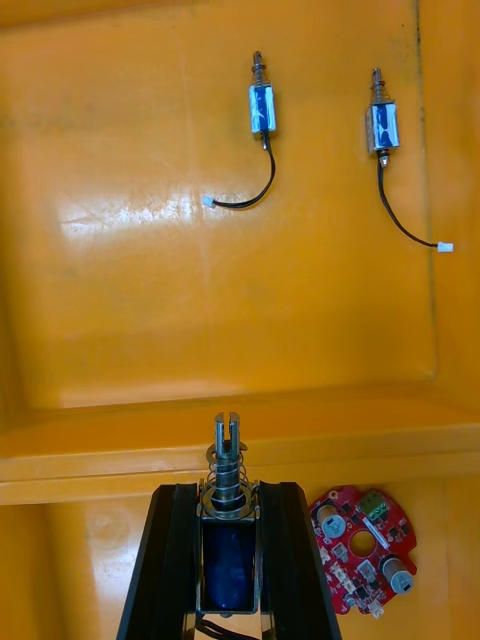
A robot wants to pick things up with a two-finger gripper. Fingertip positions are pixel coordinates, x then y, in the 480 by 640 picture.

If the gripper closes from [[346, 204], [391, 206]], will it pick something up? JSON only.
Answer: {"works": false, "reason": "misses"}

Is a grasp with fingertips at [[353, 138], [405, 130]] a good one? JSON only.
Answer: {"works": true}

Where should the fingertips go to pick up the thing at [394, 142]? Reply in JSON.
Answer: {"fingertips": [[348, 123], [408, 115]]}

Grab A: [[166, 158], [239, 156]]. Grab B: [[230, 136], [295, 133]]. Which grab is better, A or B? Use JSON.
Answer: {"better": "B", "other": "misses"}

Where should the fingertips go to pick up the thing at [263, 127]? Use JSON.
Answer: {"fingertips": [[232, 108], [289, 102]]}

